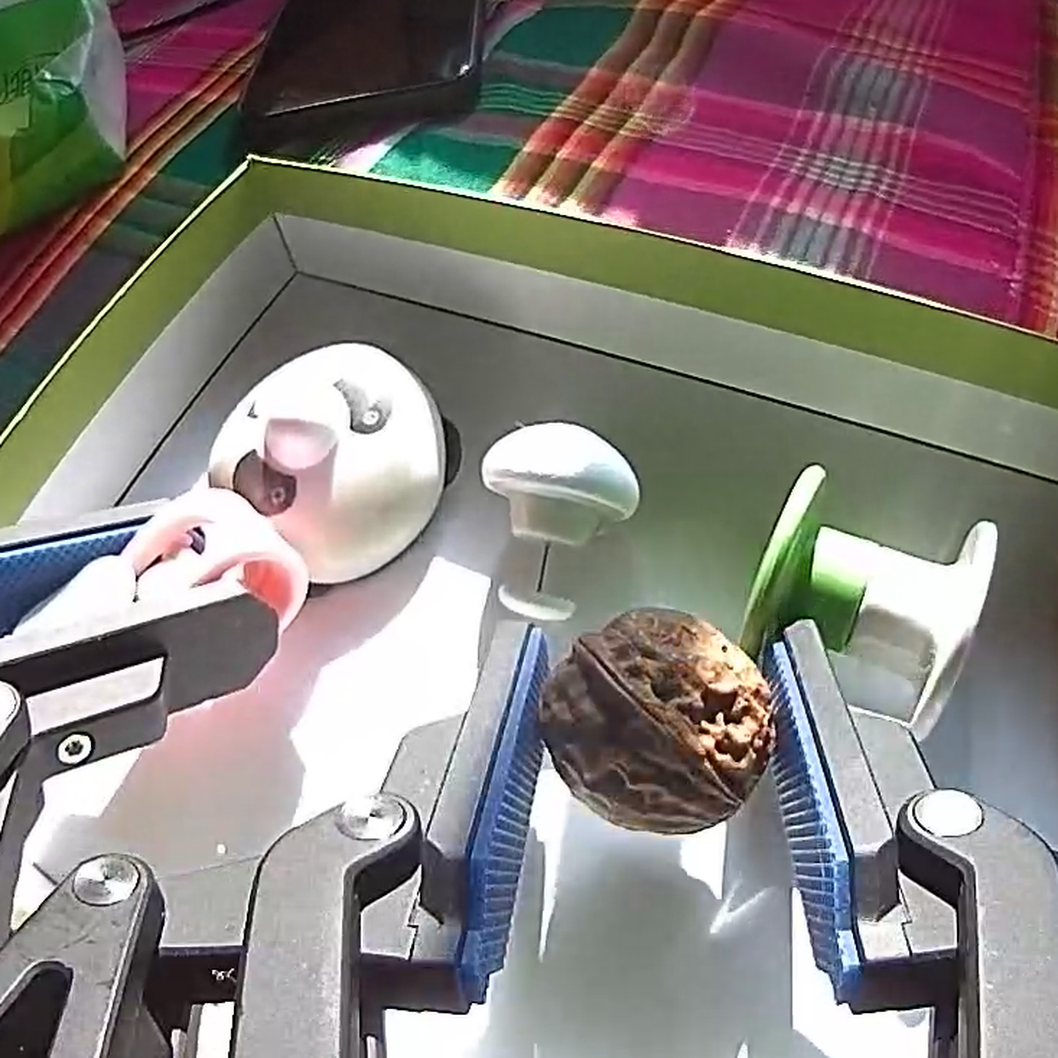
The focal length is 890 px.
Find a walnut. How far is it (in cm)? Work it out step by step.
Location: (656, 716)
Edges: (572, 651), (746, 796)
Size in the image = √((746 - 572)² + (796 - 651)²) = 226 px
Actual size ≈ 2.8 cm
Depth = focal length × actual size / size in the image = 890 × 2.8 / 226 = 11.0 cm
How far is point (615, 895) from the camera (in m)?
0.119
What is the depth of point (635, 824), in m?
0.105
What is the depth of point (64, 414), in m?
0.143
